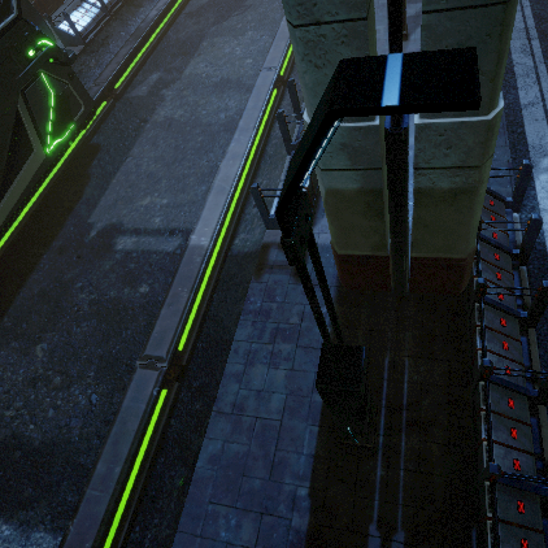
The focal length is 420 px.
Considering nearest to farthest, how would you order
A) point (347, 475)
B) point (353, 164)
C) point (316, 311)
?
point (316, 311), point (353, 164), point (347, 475)

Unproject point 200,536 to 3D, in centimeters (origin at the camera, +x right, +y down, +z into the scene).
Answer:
(-98, 365, 608)

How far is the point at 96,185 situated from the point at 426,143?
449 inches

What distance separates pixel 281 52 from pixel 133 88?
621 centimetres

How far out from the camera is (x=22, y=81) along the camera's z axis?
36.2 ft

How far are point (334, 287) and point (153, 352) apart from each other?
12.3 feet

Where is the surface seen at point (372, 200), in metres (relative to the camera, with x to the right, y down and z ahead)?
(1.34, -0.99, 5.45)

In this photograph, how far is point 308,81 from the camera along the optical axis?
425 centimetres

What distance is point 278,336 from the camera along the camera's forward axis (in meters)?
7.46

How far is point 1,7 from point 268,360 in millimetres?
10969

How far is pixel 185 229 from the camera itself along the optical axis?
36.7 ft

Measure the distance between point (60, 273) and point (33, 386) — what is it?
307cm

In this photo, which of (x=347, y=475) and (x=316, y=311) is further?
(x=347, y=475)

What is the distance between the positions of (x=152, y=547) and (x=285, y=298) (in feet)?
14.8

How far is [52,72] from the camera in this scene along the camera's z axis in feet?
40.8

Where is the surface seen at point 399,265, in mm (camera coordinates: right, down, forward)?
(1973, -141, 6324)

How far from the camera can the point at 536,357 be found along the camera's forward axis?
6056 millimetres

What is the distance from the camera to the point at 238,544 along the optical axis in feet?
19.3

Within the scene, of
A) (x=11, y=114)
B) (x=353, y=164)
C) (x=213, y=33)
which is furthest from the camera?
(x=213, y=33)

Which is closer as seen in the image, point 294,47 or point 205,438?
point 294,47

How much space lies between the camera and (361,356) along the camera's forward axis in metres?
4.24

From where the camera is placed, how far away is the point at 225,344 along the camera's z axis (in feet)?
27.7

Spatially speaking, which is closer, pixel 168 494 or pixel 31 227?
pixel 168 494
